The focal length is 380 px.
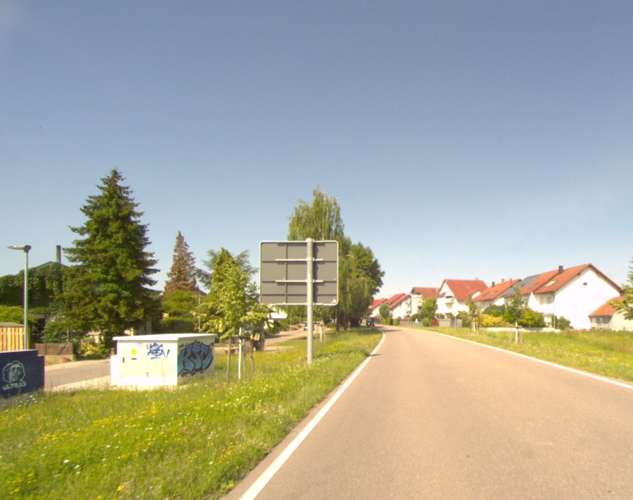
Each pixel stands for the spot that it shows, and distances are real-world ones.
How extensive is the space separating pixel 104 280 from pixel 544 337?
43.4 meters

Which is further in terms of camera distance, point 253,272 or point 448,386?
point 253,272

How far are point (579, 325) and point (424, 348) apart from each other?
4552 centimetres

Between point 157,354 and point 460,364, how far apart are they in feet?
37.1

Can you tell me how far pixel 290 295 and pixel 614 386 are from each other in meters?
11.2

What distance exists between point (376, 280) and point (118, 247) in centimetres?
3116

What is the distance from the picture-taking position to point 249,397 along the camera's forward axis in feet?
26.4

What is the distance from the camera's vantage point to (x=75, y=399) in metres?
13.3

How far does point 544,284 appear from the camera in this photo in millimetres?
57124

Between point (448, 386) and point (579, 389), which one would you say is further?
point (448, 386)

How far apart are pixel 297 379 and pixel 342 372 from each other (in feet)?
5.72

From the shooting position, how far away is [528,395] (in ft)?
22.6

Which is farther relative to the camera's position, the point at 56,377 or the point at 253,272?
the point at 253,272

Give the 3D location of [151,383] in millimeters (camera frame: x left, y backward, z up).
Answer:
(5982, -15198, -5058)

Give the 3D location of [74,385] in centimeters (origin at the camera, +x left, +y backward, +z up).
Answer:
(951, -1711, -563)

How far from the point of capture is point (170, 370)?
15.2m

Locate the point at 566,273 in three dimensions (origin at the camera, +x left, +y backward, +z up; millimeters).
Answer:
(-40602, -55097, -3061)

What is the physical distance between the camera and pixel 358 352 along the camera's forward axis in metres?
15.4

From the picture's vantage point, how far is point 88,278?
30314 mm

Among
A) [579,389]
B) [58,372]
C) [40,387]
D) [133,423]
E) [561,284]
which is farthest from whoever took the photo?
[561,284]

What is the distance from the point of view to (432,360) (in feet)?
47.5

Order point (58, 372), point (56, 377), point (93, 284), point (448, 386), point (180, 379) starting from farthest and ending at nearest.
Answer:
1. point (93, 284)
2. point (58, 372)
3. point (56, 377)
4. point (180, 379)
5. point (448, 386)

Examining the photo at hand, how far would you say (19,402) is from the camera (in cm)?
1185
